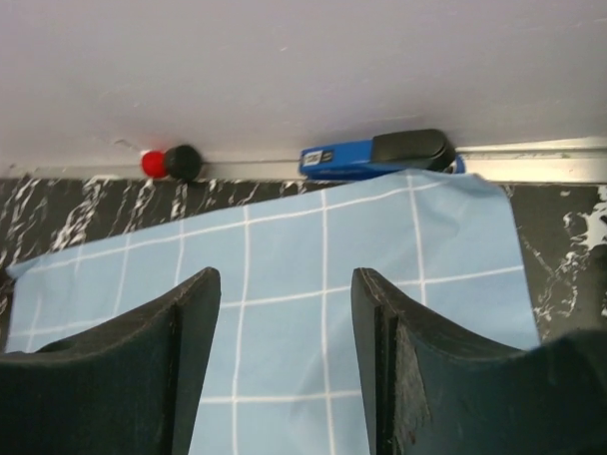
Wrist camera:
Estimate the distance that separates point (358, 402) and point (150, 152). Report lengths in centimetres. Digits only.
37.4

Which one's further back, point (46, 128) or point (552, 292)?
point (46, 128)

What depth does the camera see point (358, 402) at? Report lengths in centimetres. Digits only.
30.3

